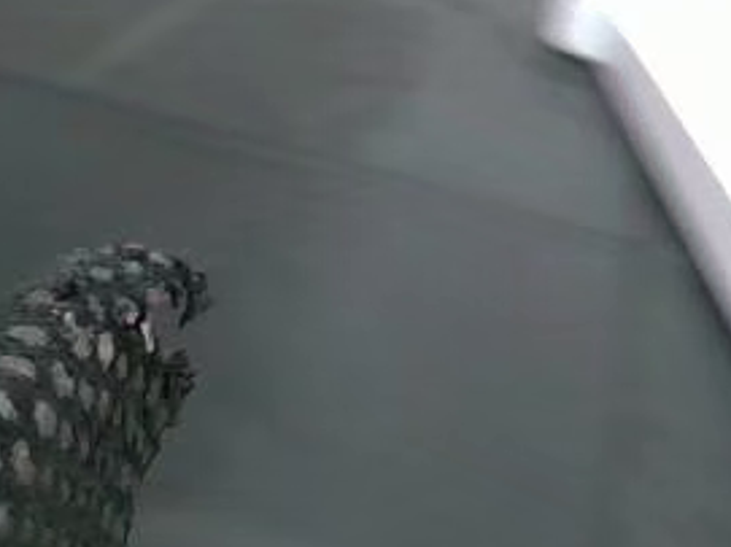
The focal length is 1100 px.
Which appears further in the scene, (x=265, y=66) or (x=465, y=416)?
(x=265, y=66)

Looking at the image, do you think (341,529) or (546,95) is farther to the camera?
(546,95)

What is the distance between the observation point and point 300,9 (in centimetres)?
52.2

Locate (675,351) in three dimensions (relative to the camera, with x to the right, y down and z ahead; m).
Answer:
(0.099, 0.025, 0.343)

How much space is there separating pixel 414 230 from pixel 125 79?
0.483ft

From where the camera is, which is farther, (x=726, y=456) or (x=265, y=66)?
(x=265, y=66)

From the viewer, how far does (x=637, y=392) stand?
1.068ft

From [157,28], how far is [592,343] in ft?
0.84

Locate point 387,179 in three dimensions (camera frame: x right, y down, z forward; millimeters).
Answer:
(9, -35, 405)

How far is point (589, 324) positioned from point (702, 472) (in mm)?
66

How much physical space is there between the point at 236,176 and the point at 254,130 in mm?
35

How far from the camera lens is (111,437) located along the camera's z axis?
83 millimetres

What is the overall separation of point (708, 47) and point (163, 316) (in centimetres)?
42.1

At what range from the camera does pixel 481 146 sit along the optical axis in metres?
0.43

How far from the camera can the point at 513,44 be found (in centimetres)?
51.8

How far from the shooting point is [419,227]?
38.1 centimetres

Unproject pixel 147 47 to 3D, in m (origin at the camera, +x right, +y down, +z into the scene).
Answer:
(-0.094, -0.098, 0.469)

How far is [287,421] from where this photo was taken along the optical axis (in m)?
0.30

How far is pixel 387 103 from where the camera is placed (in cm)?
45.4

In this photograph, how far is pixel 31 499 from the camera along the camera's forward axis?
2.76 inches

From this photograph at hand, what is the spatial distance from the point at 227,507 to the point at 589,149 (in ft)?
0.79
